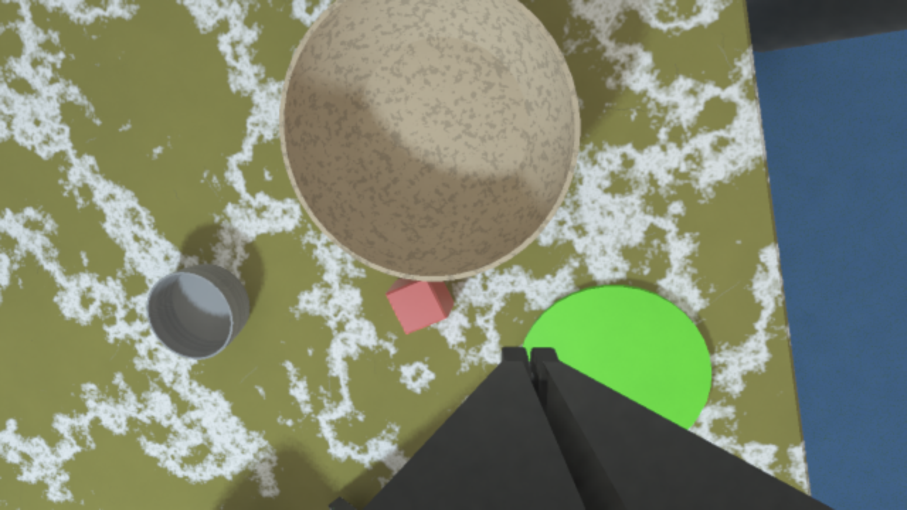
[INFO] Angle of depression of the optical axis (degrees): 72°
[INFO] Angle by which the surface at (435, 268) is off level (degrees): 78°
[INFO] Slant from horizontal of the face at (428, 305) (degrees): 1°
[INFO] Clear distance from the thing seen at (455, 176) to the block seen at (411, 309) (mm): 12 mm
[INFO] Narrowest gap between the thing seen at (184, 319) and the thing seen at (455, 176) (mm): 78 mm
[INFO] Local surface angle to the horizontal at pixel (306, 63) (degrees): 78°
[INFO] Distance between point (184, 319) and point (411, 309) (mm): 137 mm
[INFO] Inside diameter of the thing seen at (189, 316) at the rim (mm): 46 mm
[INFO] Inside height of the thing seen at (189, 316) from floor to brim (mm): 20 mm
